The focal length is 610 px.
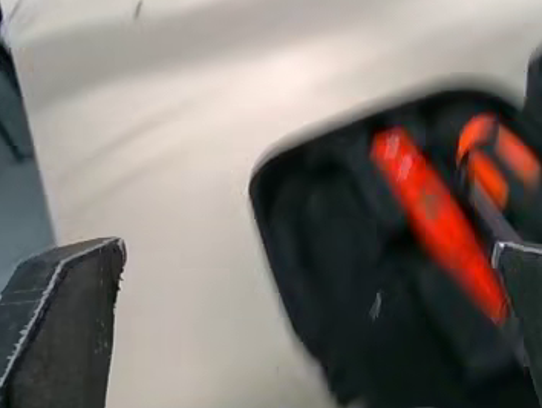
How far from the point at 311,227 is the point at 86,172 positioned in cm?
14.1

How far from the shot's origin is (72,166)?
13.90 inches

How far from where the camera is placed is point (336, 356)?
0.225m

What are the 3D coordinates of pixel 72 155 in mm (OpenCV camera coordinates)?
(-116, -28, 359)

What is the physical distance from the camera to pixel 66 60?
42.1 cm

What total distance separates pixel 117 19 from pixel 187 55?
0.080 m

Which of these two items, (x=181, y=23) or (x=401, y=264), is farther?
(x=181, y=23)

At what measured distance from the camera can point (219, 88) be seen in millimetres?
375

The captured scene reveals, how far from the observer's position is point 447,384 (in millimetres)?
228

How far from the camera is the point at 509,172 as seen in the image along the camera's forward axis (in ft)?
0.882

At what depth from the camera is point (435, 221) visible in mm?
263

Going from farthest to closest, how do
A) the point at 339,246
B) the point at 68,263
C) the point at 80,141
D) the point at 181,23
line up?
the point at 181,23 > the point at 80,141 > the point at 339,246 > the point at 68,263

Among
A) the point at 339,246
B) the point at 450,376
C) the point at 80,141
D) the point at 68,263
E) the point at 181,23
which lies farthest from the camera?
the point at 181,23

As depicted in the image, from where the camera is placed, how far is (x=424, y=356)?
0.777 feet

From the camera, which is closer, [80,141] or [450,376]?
[450,376]

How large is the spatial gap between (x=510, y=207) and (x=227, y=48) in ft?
0.706

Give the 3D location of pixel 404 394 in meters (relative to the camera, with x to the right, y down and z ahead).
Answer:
(0.052, 0.073, 0.228)

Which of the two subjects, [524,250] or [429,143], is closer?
[524,250]

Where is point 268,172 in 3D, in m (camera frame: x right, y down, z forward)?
(-0.001, -0.015, 0.287)

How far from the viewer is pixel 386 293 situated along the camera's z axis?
25.9 centimetres

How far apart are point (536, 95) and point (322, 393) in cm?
17.8

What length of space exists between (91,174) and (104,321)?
0.269m
